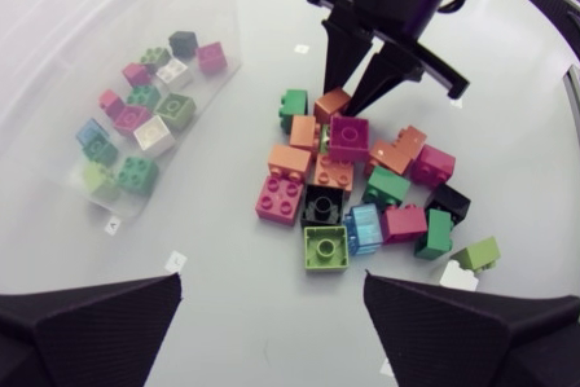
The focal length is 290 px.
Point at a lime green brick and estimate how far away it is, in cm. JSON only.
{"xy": [325, 238], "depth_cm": 22.2}
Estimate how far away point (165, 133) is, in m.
0.251
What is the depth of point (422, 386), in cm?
5.8
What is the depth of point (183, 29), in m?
0.201
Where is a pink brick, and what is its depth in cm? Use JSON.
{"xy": [276, 207], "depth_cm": 23.0}
